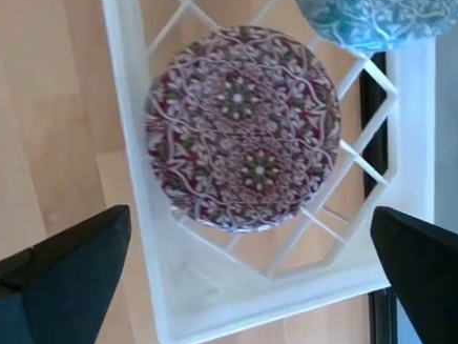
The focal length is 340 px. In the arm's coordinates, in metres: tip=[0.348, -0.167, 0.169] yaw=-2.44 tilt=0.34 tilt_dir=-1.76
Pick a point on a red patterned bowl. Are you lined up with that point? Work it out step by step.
Red patterned bowl: pixel (242, 105)
Spot straight below the gripper: (256, 222)
Gap right in the picture: about -0.007 m
Gap up in the picture: about 0.037 m
Picture right, in the arm's axes = (cos(yaw), sin(yaw)) = (cos(-2.44), sin(-2.44)) = (-0.764, -0.645)
Picture up, in the arm's axes = (-sin(yaw), cos(yaw)) = (0.645, -0.764)
Move = gap right * picture right + gap up * picture up = -0.007 * (-0.764, -0.645) + 0.037 * (0.645, -0.764) = (0.029, -0.024) m
New position = tip + move = (0.348, -0.167) + (0.029, -0.024) = (0.377, -0.191) m
Distance to move = sqrt(0.029^2 + (-0.024)^2) = 0.038 m
Lined up (within 0.02 m)? 0.038 >= 0.02, so no
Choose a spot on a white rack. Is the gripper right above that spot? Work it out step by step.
White rack: pixel (219, 296)
Spot straight below the gripper: (256, 222)
Gap right in the picture: about -0.003 m
Gap up in the picture: about -0.043 m
Picture right, in the arm's axes = (cos(yaw), sin(yaw)) = (cos(-2.44), sin(-2.44)) = (-0.764, -0.645)
Picture up, in the arm's axes = (-sin(yaw), cos(yaw)) = (0.645, -0.764)
Move = gap right * picture right + gap up * picture up = -0.003 * (-0.764, -0.645) + (-0.043) * (0.645, -0.764) = (-0.025, 0.035) m
New position = tip + move = (0.348, -0.167) + (-0.025, 0.035) = (0.323, -0.132) m
Distance to move = sqrt((-0.025)^2 + 0.035^2) = 0.043 m
Lined up (within 0.02 m)? 0.043 >= 0.02, so no
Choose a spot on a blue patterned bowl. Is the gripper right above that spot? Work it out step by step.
Blue patterned bowl: pixel (370, 13)
Spot straight below the gripper: (256, 222)
Gap right in the picture: about 0.036 m
Gap up in the picture: about 0.065 m
Picture right, in the arm's axes = (cos(yaw), sin(yaw)) = (cos(-2.44), sin(-2.44)) = (-0.764, -0.645)
Picture up, in the arm's axes = (-sin(yaw), cos(yaw)) = (0.645, -0.764)
Move = gap right * picture right + gap up * picture up = 0.036 * (-0.764, -0.645) + 0.065 * (0.645, -0.764) = (0.014, -0.073) m
New position = tip + move = (0.348, -0.167) + (0.014, -0.073) = (0.362, -0.240) m
Distance to move = sqrt(0.014^2 + (-0.073)^2) = 0.074 m
Lined up (within 0.02 m)? 0.074 >= 0.02, so no
